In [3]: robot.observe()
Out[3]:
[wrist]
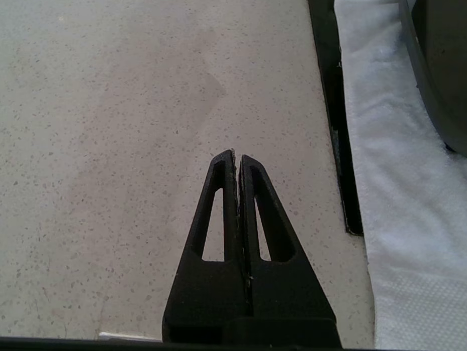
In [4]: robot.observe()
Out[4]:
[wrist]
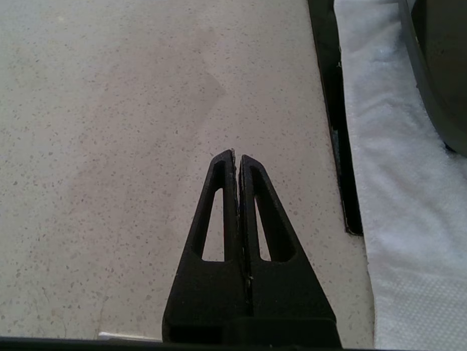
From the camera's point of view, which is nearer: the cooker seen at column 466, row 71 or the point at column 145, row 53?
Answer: Pretty sure it's the cooker seen at column 466, row 71.
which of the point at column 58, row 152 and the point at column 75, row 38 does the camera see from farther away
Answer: I think the point at column 75, row 38.
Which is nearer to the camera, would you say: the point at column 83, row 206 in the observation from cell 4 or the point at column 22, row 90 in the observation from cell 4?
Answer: The point at column 83, row 206 in the observation from cell 4 sits closer.
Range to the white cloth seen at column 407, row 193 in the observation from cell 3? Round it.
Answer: Roughly 34 centimeters.
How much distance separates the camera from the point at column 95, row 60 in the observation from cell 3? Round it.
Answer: 37 centimeters from the camera.
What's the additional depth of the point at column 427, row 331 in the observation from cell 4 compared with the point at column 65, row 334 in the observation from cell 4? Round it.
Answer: Looks like 5 centimeters.
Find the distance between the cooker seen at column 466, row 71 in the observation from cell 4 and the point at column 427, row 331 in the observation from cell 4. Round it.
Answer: Best guess: 23 centimeters.
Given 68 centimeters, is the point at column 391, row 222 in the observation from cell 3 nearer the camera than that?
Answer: Yes.
